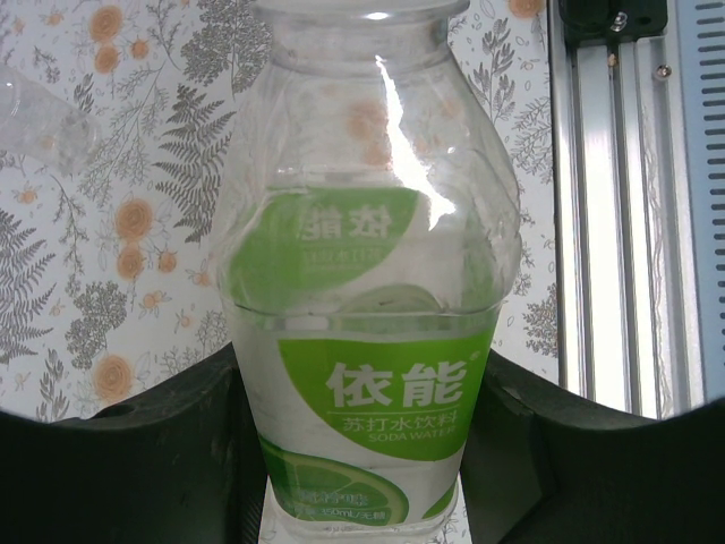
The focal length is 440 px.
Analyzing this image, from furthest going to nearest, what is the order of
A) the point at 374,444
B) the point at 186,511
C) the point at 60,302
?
the point at 60,302 → the point at 374,444 → the point at 186,511

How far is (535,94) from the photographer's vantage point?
0.352m

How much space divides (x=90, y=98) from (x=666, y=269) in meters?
0.541

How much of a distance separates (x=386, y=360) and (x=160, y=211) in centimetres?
39.1

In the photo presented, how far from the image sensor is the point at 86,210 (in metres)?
0.430

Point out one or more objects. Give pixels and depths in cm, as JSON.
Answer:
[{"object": "unlabelled bottle", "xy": [34, 113], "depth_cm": 38.0}, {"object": "green-label bottle", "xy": [374, 397], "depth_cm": 8.4}]

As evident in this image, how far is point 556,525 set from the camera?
6.7cm

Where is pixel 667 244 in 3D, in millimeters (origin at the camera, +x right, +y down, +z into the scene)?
(224, -21, 318)

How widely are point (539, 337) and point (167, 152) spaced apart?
0.367 m

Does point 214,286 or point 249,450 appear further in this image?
point 214,286

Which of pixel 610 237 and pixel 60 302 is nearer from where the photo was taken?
pixel 610 237

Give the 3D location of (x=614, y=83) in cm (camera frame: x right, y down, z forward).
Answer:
(19.9, -14.7, 34.0)

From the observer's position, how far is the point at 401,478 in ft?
0.333

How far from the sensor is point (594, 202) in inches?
13.10

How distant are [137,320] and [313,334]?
38.1 cm

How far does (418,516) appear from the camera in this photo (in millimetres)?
115

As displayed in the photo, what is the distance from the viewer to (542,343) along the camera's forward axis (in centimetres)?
32.8

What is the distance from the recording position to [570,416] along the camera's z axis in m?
0.070
